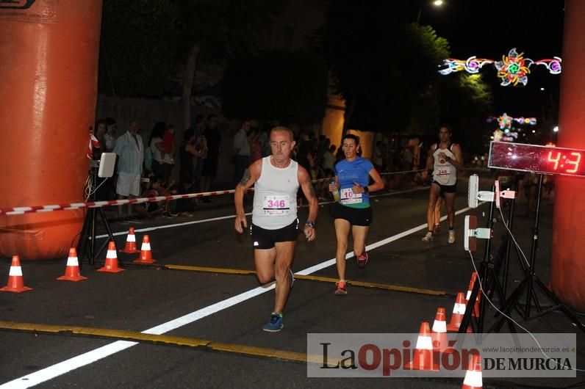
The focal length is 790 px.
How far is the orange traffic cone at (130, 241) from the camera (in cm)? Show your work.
Endpoints: (133, 227), (123, 253)
True size ≈ 40.1 cm
Apparent size = √((133 − 123)² + (253 − 227)²) = 28 px
Depth = focal length × true size / apparent size = 790 × 40.1 / 28 = 1131.4 cm
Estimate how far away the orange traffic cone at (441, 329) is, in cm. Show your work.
Endpoints: (438, 308), (442, 351)
True size ≈ 35.8 cm
Apparent size = √((442 − 438)² + (351 − 308)²) = 43 px
Depth = focal length × true size / apparent size = 790 × 35.8 / 43 = 657.7 cm
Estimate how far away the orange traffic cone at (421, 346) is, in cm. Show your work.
Endpoints: (423, 321), (423, 370)
True size ≈ 36.8 cm
Apparent size = 370 − 321 = 49 px
Depth = focal length × true size / apparent size = 790 × 36.8 / 49 = 593.3 cm
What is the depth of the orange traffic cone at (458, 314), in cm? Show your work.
Endpoints: (463, 292), (452, 331)
True size ≈ 38.8 cm
Apparent size = √((463 − 452)² + (331 − 292)²) = 41 px
Depth = focal length × true size / apparent size = 790 × 38.8 / 41 = 747.6 cm
